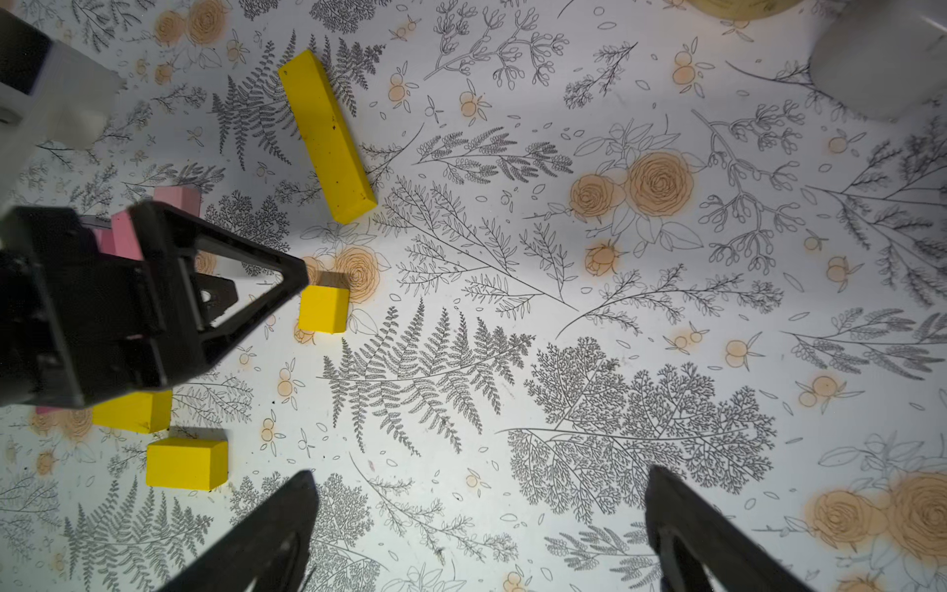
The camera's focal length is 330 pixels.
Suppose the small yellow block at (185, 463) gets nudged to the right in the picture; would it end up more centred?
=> Yes.
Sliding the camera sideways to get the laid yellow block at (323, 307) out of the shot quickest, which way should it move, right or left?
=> Right.
